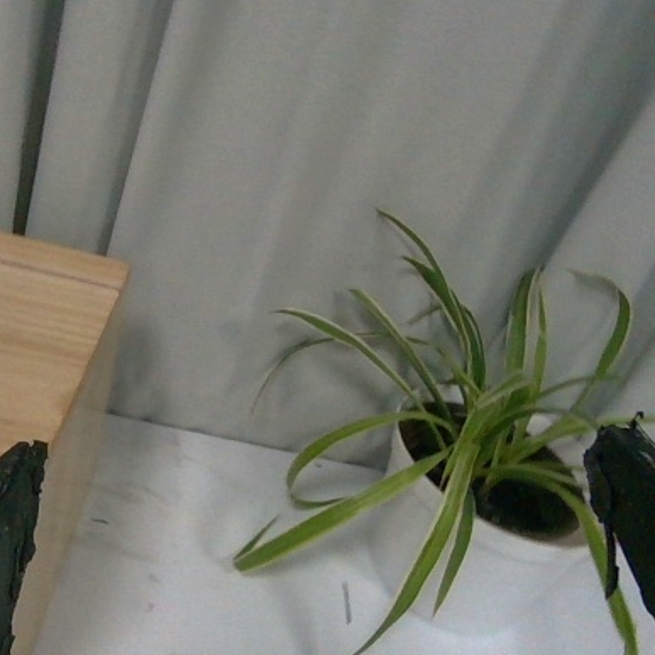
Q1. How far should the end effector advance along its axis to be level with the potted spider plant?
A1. 29.3 centimetres

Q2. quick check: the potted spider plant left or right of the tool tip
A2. Right

